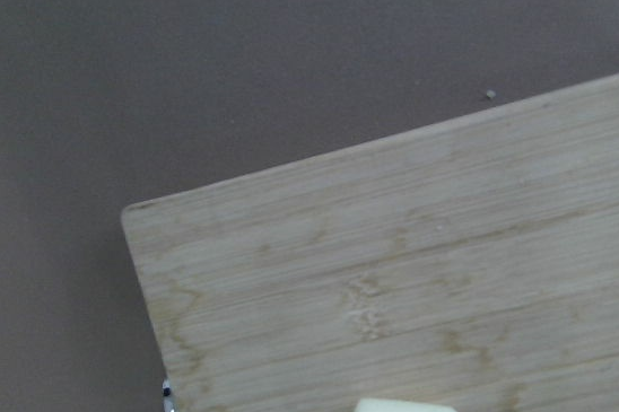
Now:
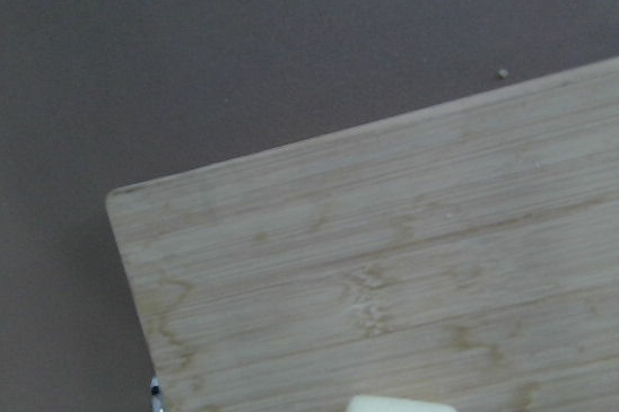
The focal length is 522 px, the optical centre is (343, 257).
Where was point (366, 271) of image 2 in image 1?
[363, 280]
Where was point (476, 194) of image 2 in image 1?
[464, 208]
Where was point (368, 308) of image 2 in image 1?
[365, 314]
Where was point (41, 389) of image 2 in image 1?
[59, 392]
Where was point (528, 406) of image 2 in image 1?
[515, 406]
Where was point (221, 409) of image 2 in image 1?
[229, 409]
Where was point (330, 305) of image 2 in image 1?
[329, 311]
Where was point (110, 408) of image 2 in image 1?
[124, 409]
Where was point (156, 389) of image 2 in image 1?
[167, 391]
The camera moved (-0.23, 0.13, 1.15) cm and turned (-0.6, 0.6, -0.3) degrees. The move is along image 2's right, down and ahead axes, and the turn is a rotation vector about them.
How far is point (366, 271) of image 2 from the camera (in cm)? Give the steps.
In image 1: (363, 280)
Lens distortion: small
Without the rotation = (363, 280) rotated by (0.6, -0.6, 0.3) degrees = (357, 275)
Disparity in x = 357 - 366 = -9 px, too small to triangulate
Estimated depth: about 15.4 cm
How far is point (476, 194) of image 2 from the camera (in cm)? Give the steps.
In image 1: (464, 208)
Lens distortion: small
Without the rotation = (464, 208) rotated by (0.6, -0.6, 0.3) degrees = (459, 203)
Disparity in x = 459 - 476 = -17 px
Pixels from centre = 459 - 343 = 116 px
Depth = (focal length * move right - pixels from centre * move ahead) / disparity = (522 * (-0.23) - 116 * 1.15) / (-17) = (-120.06 - 133.4) / (-17) = -253.46 / (-17) = 14.9 cm
